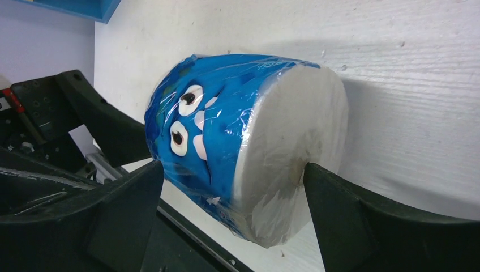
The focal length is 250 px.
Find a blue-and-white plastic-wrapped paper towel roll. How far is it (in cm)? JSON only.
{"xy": [247, 113], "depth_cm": 10.8}
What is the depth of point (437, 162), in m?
0.143
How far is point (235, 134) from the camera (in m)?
0.109
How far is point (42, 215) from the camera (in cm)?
6.7
